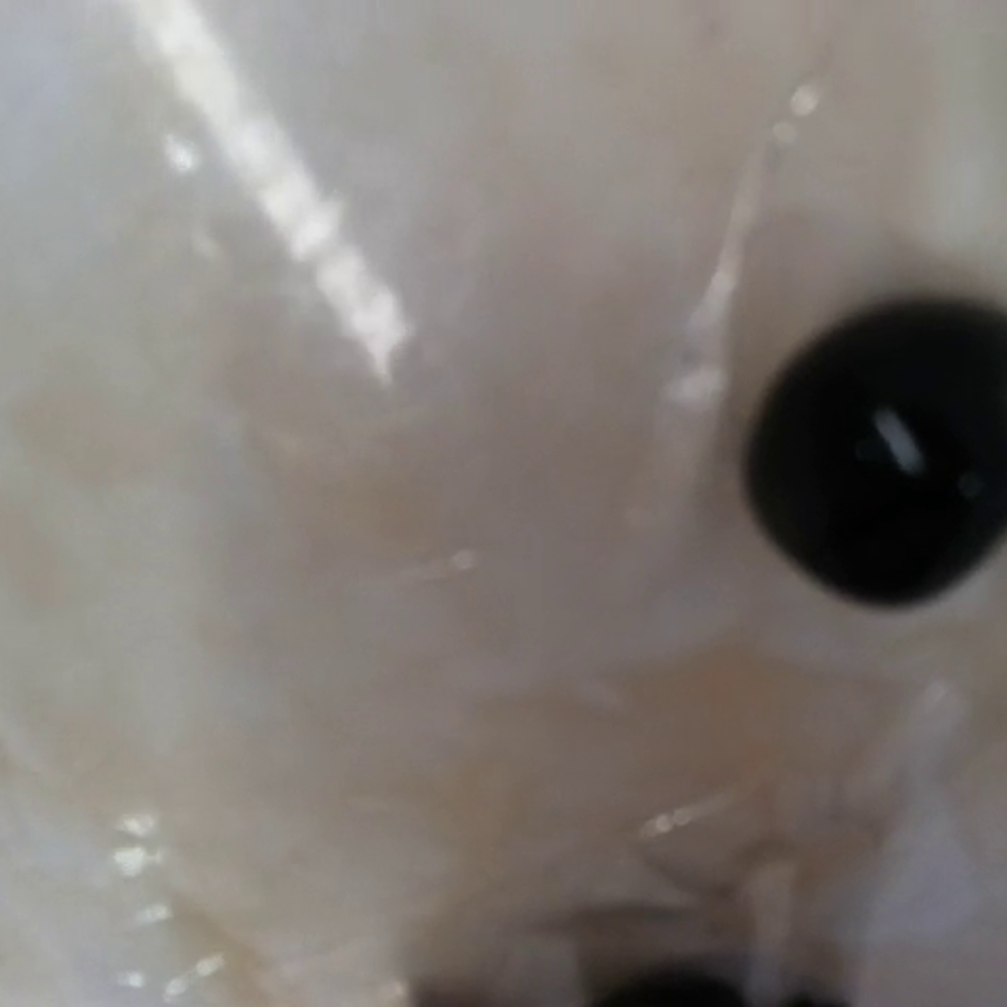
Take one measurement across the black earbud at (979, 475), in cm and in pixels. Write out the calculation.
Actual size ≈ 1.5 cm
Edges: (969, 569), (997, 312)
Apparent size = √((997 − 969)² + (569 − 312)²) = 259 px
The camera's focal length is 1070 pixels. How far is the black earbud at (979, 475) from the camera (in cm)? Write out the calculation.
Depth = focal length × actual size / apparent size = 1070 × 1.5 / 259 = 6.2 cm
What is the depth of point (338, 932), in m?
0.090
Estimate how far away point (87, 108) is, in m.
0.058
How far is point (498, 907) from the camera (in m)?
0.086
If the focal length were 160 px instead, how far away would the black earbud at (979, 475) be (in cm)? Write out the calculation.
Depth = focal length × actual size / apparent size = 160 × 1.5 / 259 = 0.9 cm
